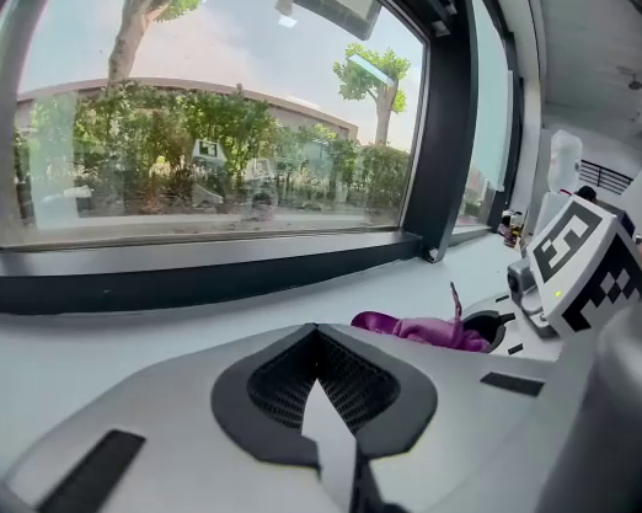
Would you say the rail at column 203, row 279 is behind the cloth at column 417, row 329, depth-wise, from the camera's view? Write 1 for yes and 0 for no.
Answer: 1
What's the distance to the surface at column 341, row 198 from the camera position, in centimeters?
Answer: Around 36.1 cm.
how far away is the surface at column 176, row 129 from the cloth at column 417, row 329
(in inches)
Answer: Around 13.9 in.
